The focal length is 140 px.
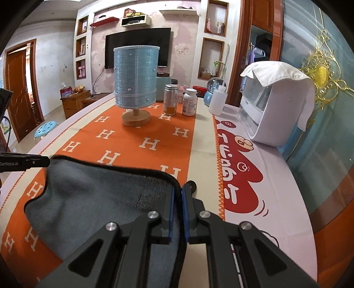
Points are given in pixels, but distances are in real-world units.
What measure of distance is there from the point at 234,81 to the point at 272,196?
4.325 feet

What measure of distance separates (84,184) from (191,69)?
1992 millimetres

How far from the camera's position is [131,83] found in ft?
1.024

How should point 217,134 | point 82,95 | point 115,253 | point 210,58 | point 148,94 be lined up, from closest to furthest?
point 115,253, point 148,94, point 217,134, point 210,58, point 82,95

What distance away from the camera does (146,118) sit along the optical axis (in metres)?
0.424

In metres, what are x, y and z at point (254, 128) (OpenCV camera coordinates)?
(0.262, -0.083, 0.408)

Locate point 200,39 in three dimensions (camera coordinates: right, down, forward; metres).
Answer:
(0.304, -1.521, 1.341)

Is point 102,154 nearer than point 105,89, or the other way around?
point 102,154

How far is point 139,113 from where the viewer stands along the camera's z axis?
43.5cm

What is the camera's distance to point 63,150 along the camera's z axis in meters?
0.287

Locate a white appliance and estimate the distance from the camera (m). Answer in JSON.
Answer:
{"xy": [272, 104], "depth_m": 0.310}

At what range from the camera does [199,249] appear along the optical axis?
6.33 inches

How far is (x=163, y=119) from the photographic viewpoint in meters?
0.468

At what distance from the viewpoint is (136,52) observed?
258 mm

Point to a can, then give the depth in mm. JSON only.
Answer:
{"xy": [170, 100], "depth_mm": 465}

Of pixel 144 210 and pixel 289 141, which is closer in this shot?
pixel 144 210

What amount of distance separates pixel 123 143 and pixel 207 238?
32.7 cm

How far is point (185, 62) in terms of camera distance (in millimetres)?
1644

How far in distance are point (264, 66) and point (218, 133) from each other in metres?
0.286
